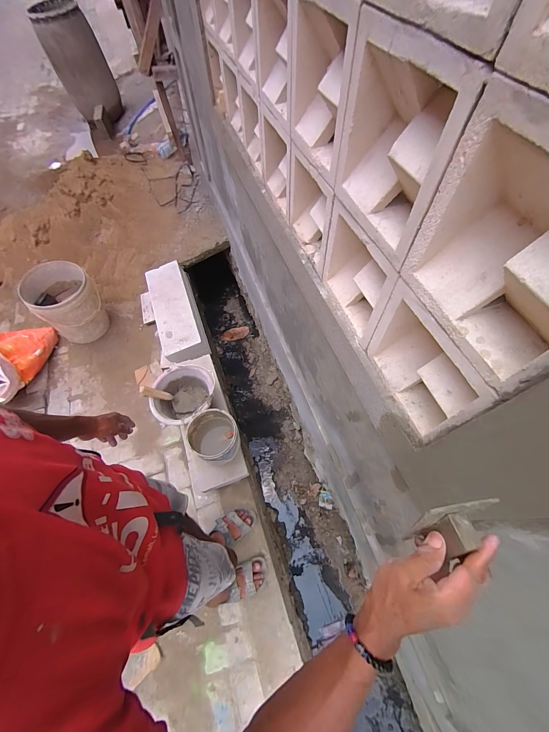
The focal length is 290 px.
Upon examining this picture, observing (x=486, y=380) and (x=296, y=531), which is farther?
(x=296, y=531)

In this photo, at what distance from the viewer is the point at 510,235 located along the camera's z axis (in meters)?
0.295

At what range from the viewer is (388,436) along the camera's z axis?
1.778ft

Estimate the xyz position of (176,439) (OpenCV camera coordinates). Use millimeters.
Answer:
(-462, 345, 1370)

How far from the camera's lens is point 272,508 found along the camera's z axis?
1483mm

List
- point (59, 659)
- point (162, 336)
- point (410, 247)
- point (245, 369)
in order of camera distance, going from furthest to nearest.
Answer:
point (245, 369)
point (162, 336)
point (410, 247)
point (59, 659)

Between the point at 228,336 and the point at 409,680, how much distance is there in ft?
5.873

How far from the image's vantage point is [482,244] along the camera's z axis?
31.3 centimetres

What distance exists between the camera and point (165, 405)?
1.236m

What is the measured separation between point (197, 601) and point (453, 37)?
86.8 centimetres

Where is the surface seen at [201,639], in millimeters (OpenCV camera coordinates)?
(-254, 948, 1007)

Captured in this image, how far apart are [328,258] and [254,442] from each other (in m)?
1.270

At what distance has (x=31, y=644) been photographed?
6.75 inches

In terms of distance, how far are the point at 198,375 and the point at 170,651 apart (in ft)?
3.111

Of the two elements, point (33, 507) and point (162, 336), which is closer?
point (33, 507)

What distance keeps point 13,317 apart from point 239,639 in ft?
6.332

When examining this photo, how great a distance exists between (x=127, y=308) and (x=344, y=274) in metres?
1.556

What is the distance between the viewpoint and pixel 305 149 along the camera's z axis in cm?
53.4

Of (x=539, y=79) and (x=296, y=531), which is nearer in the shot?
(x=539, y=79)

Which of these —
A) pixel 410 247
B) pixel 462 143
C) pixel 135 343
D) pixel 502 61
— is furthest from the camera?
pixel 135 343

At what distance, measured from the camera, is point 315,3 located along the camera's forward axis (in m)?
0.382

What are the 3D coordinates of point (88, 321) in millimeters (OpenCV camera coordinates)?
(-946, -228, 1480)

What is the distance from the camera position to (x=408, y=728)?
1.095 m
